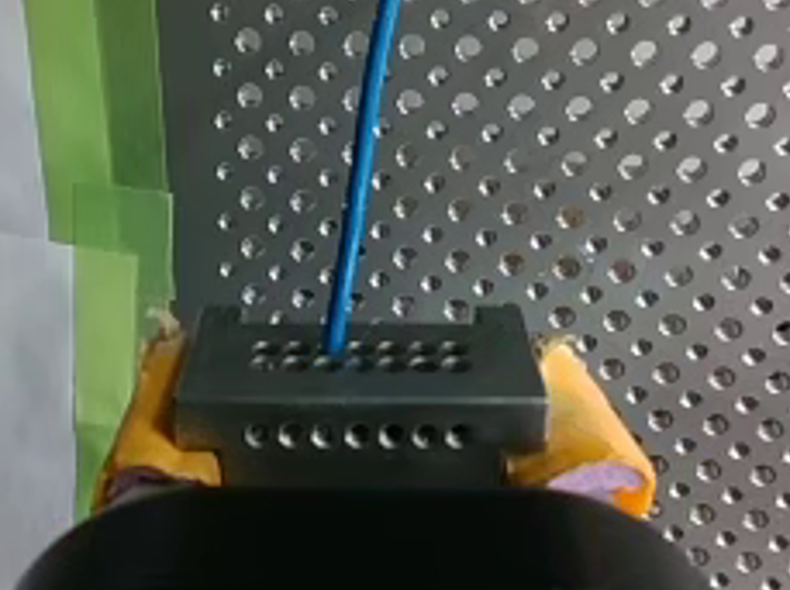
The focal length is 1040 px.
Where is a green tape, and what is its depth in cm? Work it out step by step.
Location: (98, 56)
Opposite edges: (42, 157), (163, 148)
Span in pixels = sqrt((163 - 42)^2 + (157 - 148)^2) = 121 px
True span: about 4.9 cm
Depth = focal length * true span / span in pixels = 1040 * 4.9 / 121 = 42.1 cm
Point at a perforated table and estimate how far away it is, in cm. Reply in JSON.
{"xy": [726, 143], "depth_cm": 36.7}
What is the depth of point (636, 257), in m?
0.382
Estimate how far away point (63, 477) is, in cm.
45.8
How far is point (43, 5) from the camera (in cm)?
38.5
